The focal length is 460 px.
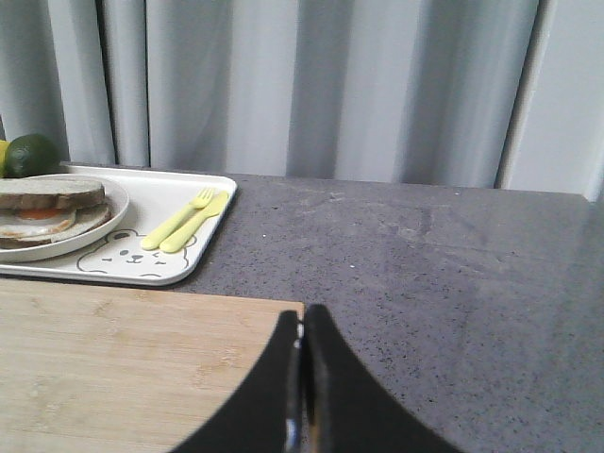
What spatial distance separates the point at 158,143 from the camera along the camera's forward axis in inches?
29.26

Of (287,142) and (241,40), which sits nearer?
(241,40)

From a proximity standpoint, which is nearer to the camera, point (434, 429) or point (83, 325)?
point (434, 429)

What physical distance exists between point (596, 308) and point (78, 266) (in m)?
0.521

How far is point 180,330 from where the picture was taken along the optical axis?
0.381 metres

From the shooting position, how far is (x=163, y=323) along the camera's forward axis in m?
0.389

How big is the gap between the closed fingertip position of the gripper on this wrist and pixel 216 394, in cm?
23.6

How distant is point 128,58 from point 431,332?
0.560 meters

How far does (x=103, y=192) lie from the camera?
54.9 cm

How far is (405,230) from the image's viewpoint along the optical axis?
1.933 ft

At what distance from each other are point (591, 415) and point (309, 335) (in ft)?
1.130

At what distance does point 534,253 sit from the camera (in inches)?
21.58

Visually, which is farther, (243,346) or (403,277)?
(403,277)

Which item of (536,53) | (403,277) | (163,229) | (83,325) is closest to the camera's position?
(83,325)

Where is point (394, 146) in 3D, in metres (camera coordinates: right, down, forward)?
(0.149, -0.107, 0.723)

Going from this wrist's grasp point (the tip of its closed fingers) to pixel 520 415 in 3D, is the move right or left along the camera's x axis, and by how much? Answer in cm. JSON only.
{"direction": "right", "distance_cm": 15.7}

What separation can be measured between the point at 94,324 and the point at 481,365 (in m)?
0.319

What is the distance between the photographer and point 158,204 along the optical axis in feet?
2.038

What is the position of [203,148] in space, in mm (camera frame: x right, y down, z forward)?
(-160, -112, 778)

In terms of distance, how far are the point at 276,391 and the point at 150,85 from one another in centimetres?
69.8

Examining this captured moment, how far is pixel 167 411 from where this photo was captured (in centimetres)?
31.1

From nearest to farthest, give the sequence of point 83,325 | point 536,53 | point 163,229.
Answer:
point 83,325
point 163,229
point 536,53

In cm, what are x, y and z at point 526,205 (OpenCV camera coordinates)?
(32.3, -1.5, 66.6)

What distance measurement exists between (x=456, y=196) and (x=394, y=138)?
0.422ft

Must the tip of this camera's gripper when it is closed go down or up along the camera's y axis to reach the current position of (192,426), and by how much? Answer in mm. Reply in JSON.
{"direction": "down", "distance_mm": 104}

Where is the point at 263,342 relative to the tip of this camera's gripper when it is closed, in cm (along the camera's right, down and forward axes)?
(-3.1, 6.9, 25.6)

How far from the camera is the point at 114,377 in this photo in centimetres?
33.6
